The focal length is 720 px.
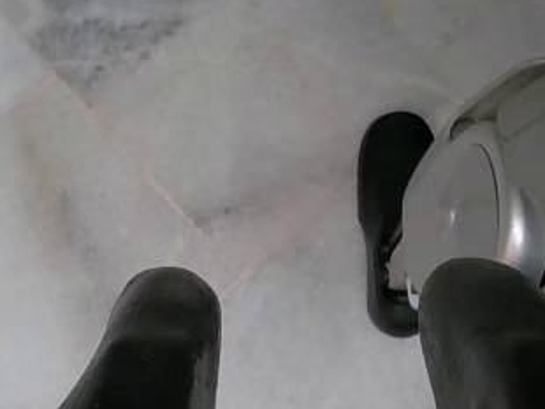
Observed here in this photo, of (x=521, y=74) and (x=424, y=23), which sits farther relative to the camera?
(x=424, y=23)

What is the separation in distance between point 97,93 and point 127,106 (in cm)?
2.7

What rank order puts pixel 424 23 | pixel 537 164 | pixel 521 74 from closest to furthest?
pixel 537 164 → pixel 521 74 → pixel 424 23

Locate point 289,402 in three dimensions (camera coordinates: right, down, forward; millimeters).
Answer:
(15, 176, 623)

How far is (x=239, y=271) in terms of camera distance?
2.031 feet

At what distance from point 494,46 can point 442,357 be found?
55.7 centimetres

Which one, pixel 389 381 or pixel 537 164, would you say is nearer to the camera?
pixel 537 164

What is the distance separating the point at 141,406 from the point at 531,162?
178mm

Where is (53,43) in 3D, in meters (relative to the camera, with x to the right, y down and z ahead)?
(-0.184, -0.135, 0.616)

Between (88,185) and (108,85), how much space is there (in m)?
0.086

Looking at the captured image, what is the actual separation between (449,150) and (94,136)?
0.385 m

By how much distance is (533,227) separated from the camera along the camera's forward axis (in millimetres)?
228

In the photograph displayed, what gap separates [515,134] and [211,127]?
0.407m

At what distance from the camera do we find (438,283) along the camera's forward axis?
0.334 feet

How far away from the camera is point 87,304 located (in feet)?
2.050

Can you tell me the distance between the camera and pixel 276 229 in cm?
61.7

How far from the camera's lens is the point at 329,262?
617 mm

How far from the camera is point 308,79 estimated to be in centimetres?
61.0

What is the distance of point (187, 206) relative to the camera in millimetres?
618

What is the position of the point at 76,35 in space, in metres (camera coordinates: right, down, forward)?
(-0.165, -0.141, 0.615)

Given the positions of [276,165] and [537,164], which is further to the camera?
[276,165]

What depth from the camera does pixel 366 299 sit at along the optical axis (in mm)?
615

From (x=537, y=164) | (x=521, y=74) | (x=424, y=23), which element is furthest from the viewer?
(x=424, y=23)
